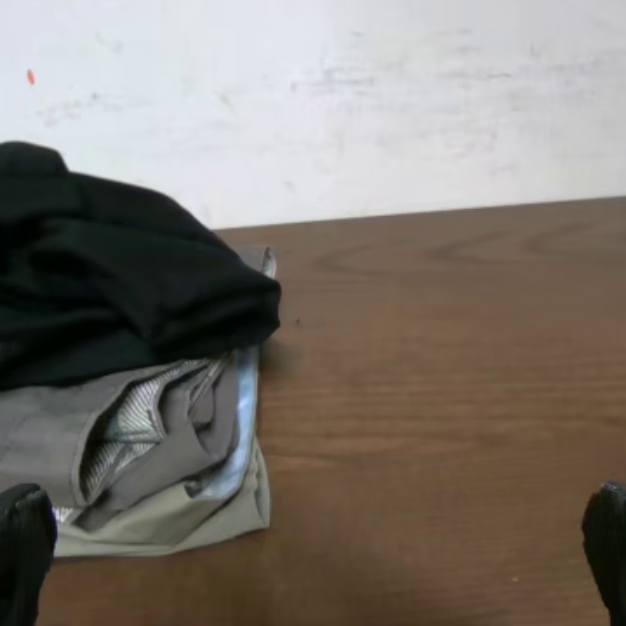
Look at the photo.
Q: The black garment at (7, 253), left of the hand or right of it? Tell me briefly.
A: From the hand's current position, the black garment at (7, 253) is to the left.
